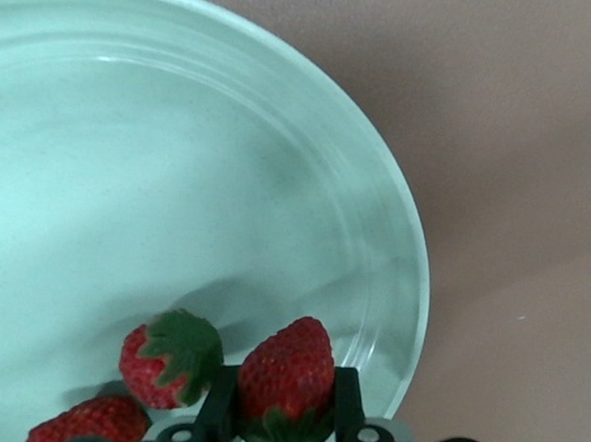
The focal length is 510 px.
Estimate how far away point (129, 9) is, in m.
0.124
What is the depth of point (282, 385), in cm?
13.6
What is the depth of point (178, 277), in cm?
16.8
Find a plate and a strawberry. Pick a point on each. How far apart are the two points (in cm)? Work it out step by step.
Plate: pixel (119, 153), depth ≈ 15.1 cm
Strawberry: pixel (286, 376), depth ≈ 13.8 cm
Gap across the image ≈ 8.0 cm
Depth gap = 15.1 − 13.8 = 1.3 cm
Distance = √(gap across the image² + depth gap²) = √(8.0² + 1.3²) = 8.1 cm
